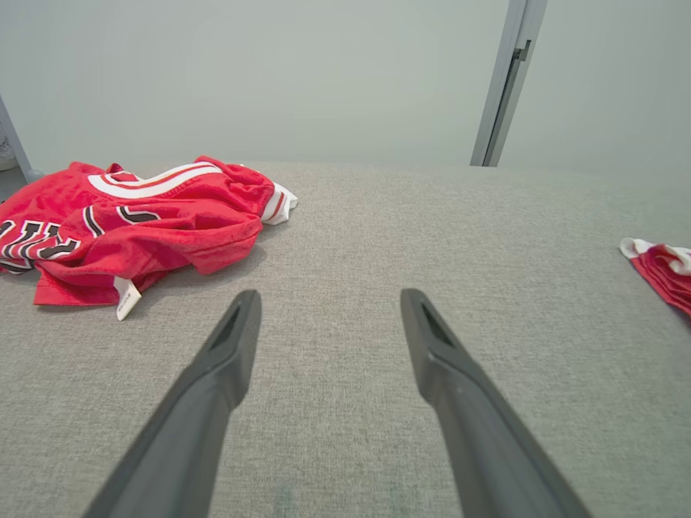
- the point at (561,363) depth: 19.6 cm.
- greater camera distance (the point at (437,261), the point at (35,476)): The point at (437,261).
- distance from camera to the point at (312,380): 18.5 cm.
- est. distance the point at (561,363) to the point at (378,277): 11.7 cm.
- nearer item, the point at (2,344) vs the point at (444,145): The point at (2,344).
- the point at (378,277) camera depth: 24.4 cm.
